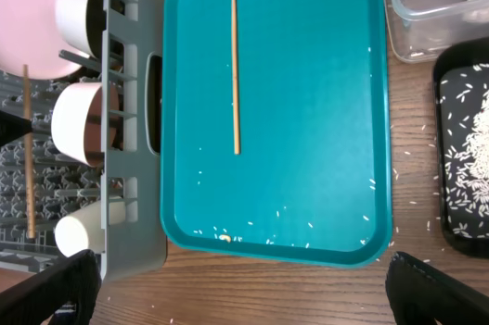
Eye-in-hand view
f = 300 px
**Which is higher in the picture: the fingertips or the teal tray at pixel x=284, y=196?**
the teal tray at pixel x=284, y=196

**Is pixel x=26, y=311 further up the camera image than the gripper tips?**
nope

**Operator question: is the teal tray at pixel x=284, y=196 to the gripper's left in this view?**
nope

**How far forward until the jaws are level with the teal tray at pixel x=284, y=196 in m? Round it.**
around 0.24 m

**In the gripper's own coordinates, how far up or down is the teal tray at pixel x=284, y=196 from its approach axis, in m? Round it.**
down 0.13 m

